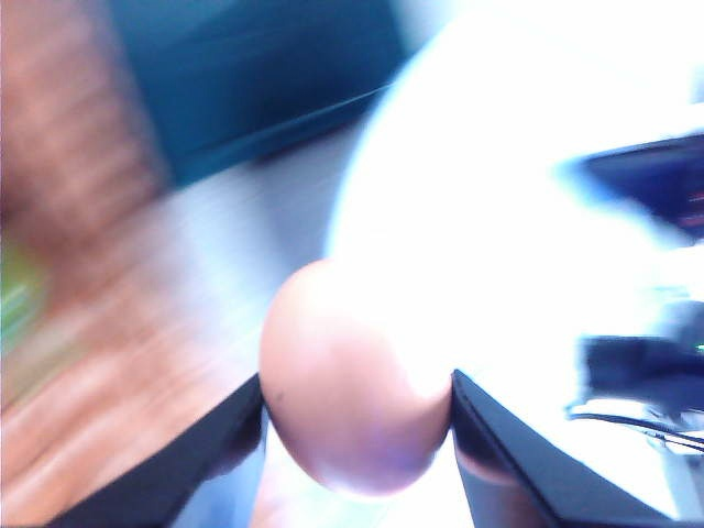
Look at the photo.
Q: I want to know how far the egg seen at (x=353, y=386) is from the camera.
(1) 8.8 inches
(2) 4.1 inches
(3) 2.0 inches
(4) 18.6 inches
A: 2
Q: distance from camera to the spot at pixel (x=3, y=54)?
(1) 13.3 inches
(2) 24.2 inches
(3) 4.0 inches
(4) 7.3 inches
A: 4
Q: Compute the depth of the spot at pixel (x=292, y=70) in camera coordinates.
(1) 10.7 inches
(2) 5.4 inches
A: 1
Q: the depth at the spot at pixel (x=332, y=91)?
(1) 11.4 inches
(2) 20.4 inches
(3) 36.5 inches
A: 1
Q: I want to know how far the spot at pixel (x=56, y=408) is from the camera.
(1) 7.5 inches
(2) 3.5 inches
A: 1
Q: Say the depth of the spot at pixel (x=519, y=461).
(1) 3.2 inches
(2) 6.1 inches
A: 1
